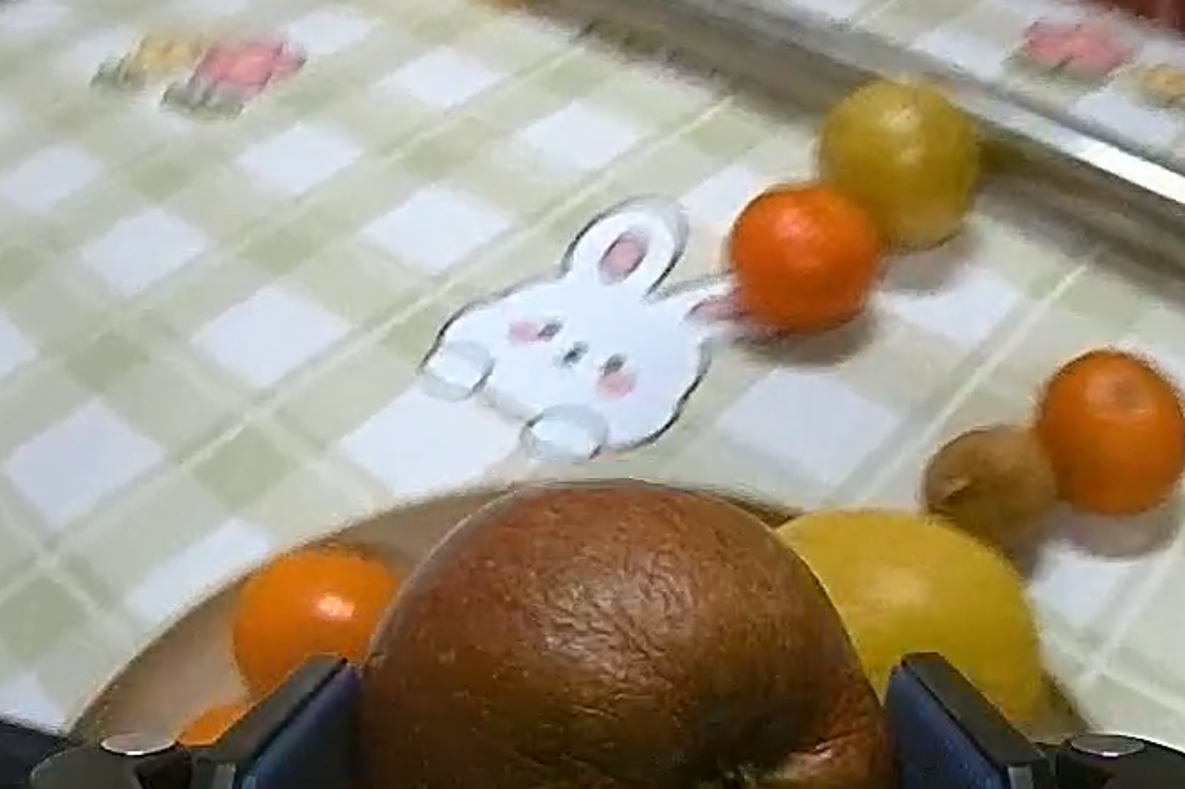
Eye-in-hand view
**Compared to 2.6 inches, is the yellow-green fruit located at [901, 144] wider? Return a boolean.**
False

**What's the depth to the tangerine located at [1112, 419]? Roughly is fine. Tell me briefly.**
That's 11 inches.

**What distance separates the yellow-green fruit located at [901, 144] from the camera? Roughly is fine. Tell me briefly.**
14 inches, roughly.

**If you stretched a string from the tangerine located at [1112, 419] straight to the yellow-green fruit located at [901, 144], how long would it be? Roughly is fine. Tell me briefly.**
The distance is about 4 inches.

